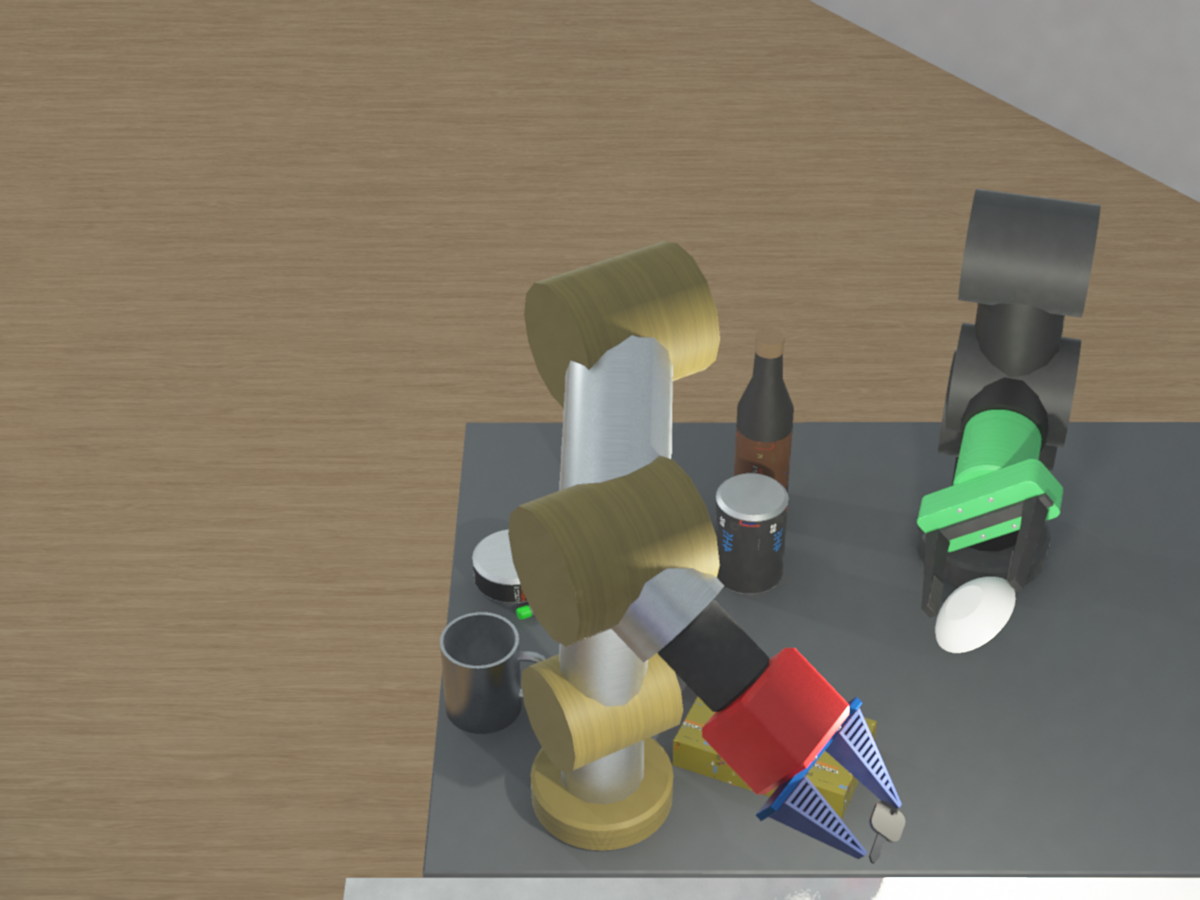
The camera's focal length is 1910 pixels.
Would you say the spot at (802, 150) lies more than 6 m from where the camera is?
no
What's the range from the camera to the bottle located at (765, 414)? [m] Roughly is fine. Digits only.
2.0
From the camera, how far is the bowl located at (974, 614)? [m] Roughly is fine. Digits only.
1.7
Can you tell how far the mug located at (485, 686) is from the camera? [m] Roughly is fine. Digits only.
1.8
